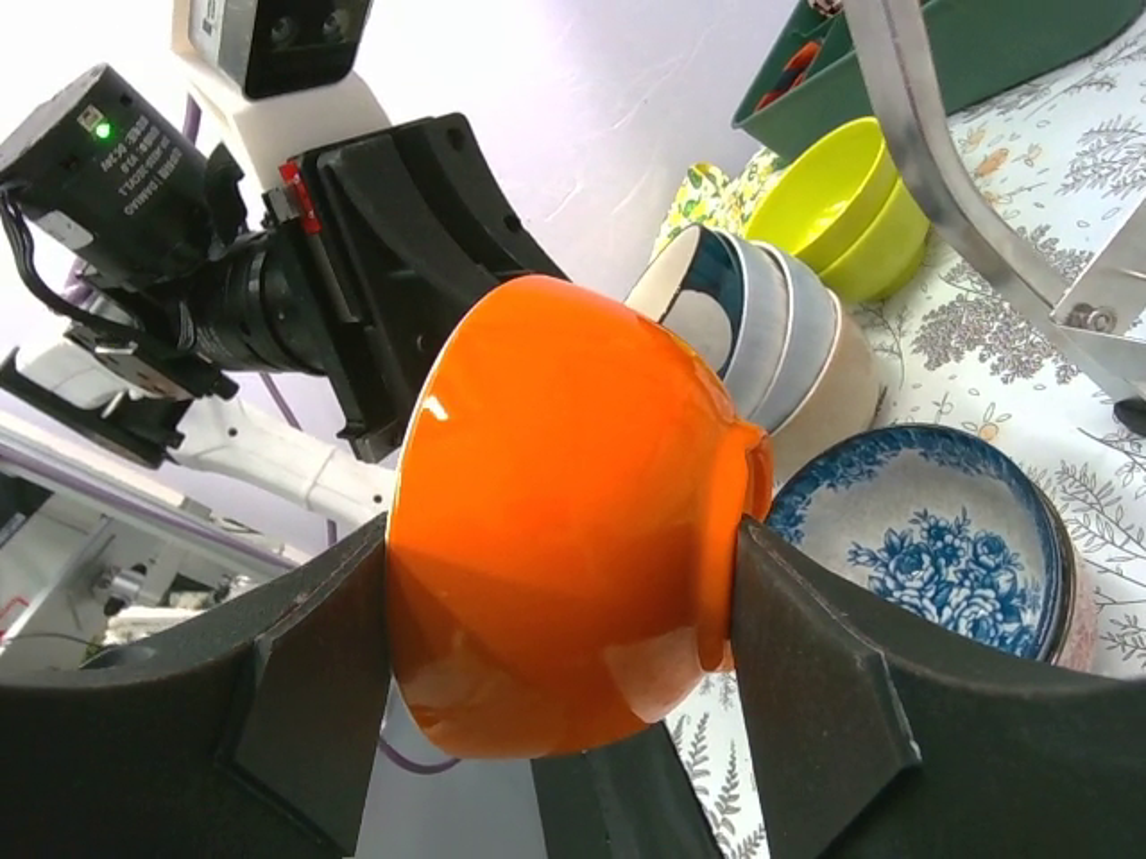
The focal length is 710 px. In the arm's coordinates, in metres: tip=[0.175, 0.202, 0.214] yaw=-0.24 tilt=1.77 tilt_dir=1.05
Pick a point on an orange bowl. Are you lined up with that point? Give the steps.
Orange bowl: at (582, 469)
Going straight down, the gripper lands at: (1114, 851)
Offset right in the picture ≈ 0.021 m (as if seen from straight overhead; perspective puts the point's pixel left of the landing spot)
Offset up in the picture ≈ -0.012 m (as if seen from straight overhead; perspective puts the point's pixel above the landing spot)
Picture right, in the arm's axes = (cos(yaw), sin(yaw)) = (cos(-0.24), sin(-0.24)) = (0.971, -0.238)
Picture up, in the arm's axes = (-sin(yaw), cos(yaw)) = (0.238, 0.971)
Move = offset right × picture right + offset up × picture up = 0.021 × (0.971, -0.238) + (-0.012) × (0.238, 0.971) = (0.018, -0.017) m
Goal = tip + move = (0.175, 0.202) + (0.018, -0.017) = (0.193, 0.185) m
Distance to move = √(0.018² + (-0.017)²) = 0.025 m
Lined up (within 0.02 m)? 0.025 ≥ 0.02, so no
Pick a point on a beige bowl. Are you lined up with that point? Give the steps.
Beige bowl: at (837, 410)
Going straight down, the gripper lands at: (1114, 851)
Offset right in the picture ≈ 0.019 m (as if seen from straight overhead; perspective puts the point's pixel left of the landing spot)
Offset up in the picture ≈ 0.197 m
Picture right, in the arm's axes = (cos(yaw), sin(yaw)) = (cos(-0.24), sin(-0.24)) = (0.971, -0.238)
Picture up, in the arm's axes = (-sin(yaw), cos(yaw)) = (0.238, 0.971)
Move = offset right × picture right + offset up × picture up = 0.019 × (0.971, -0.238) + 0.197 × (0.238, 0.971) = (0.065, 0.187) m
Goal = tip + move = (0.175, 0.202) + (0.065, 0.187) = (0.240, 0.389) m
Distance to move = √(0.065² + 0.187²) = 0.198 m
Lined up (within 0.02 m)? 0.198 ≥ 0.02, so no
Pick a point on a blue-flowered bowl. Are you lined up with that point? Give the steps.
Blue-flowered bowl: at (917, 510)
Going straight down, the gripper lands at: (1114, 851)
Offset right in the picture ≈ 0.024 m (as if seen from straight overhead; perspective puts the point's pixel left of the landing spot)
Offset up in the picture ≈ 0.106 m
Picture right, in the arm's axes = (cos(yaw), sin(yaw)) = (cos(-0.24), sin(-0.24)) = (0.971, -0.238)
Picture up, in the arm's axes = (-sin(yaw), cos(yaw)) = (0.238, 0.971)
Move = offset right × picture right + offset up × picture up = 0.024 × (0.971, -0.238) + 0.106 × (0.238, 0.971) = (0.049, 0.097) m
Goal = tip + move = (0.175, 0.202) + (0.049, 0.097) = (0.224, 0.299) m
Distance to move = √(0.049² + 0.097²) = 0.109 m
Lined up (within 0.02 m)? 0.109 ≥ 0.02, so no
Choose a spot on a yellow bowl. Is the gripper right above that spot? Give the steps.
Yellow bowl: at (833, 188)
Going straight down, the gripper lands at: (1114, 851)
Offset right in the picture ≈ 0.103 m (as if seen from straight overhead; perspective puts the point's pixel left of the landing spot)
Offset up in the picture ≈ 0.361 m
Picture right, in the arm's axes = (cos(yaw), sin(yaw)) = (cos(-0.24), sin(-0.24)) = (0.971, -0.238)
Picture up, in the arm's axes = (-sin(yaw), cos(yaw)) = (0.238, 0.971)
Move = offset right × picture right + offset up × picture up = 0.103 × (0.971, -0.238) + 0.361 × (0.238, 0.971) = (0.186, 0.326) m
Goal = tip + move = (0.175, 0.202) + (0.186, 0.326) = (0.361, 0.528) m
Distance to move = √(0.186² + 0.326²) = 0.375 m
Lined up (within 0.02 m)? 0.375 ≥ 0.02, so no
